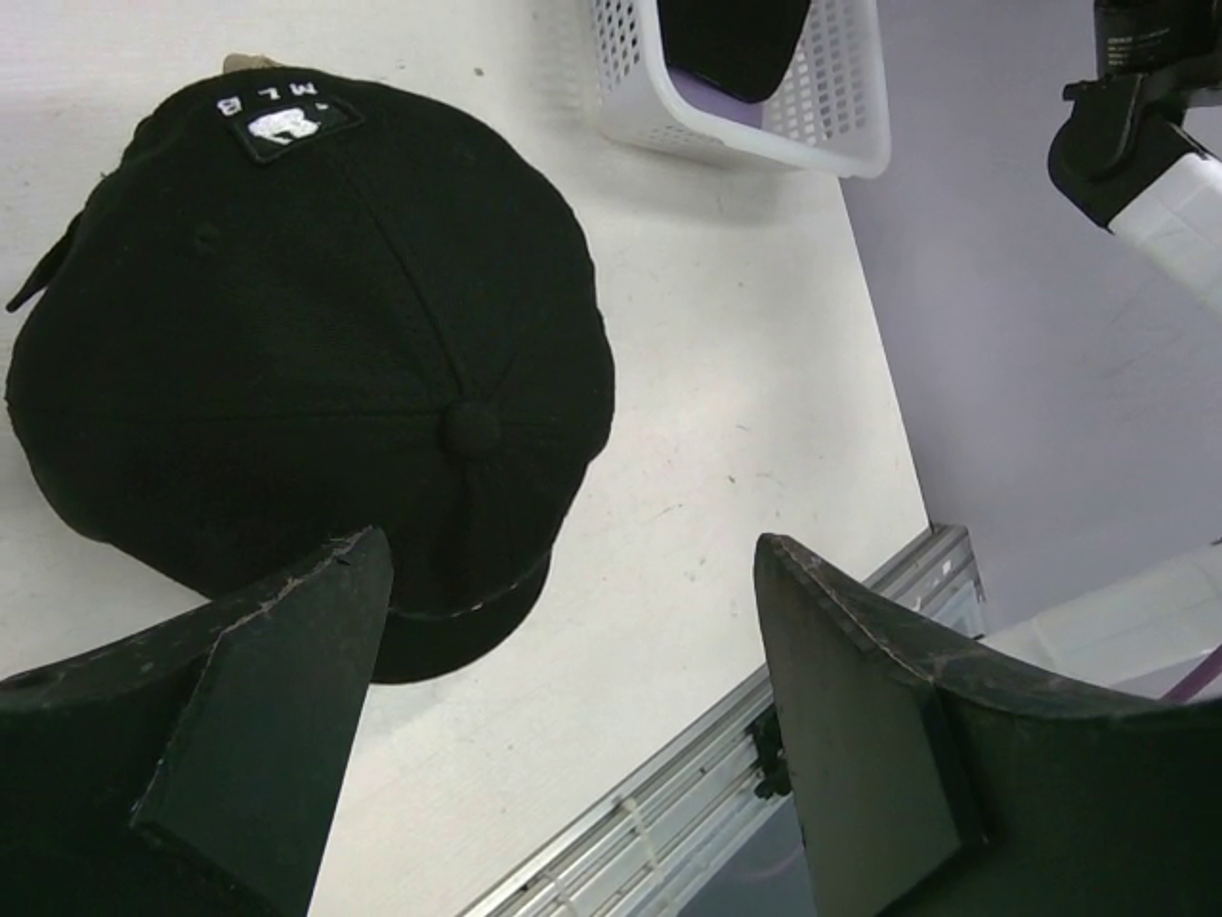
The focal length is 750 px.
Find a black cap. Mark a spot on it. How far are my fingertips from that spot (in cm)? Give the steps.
Where the fingertips would meet: at (569, 550), depth ≈ 14.9 cm
Black cap: at (316, 323), depth ≈ 18.8 cm
Forward = object depth − fingertip depth = 18.8 − 14.9 = 3.9 cm
Right of the fingertips ≈ -6.5 cm
Down from the fingertips ≈ -5.2 cm
Straight-line distance = √(forward² + right² + down²) = √(3.9² + (-6.5)² + (-5.2)²) = 9.2 cm
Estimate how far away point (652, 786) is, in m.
0.536
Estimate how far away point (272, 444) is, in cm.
18.9
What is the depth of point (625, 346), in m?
0.553
